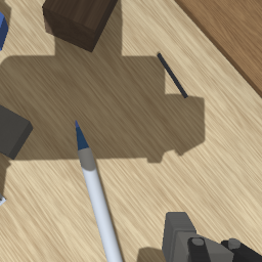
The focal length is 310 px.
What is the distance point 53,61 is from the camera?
8.86 inches

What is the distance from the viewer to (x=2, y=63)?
8.55 inches

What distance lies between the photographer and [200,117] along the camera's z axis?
23.8cm

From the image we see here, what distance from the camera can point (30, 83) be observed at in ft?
0.715

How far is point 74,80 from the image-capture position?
22.5cm
